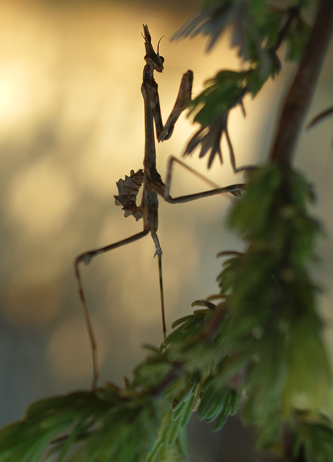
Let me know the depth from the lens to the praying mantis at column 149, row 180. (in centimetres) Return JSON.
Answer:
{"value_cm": 8.7}
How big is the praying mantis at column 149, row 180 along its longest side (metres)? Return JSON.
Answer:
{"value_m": 0.065}
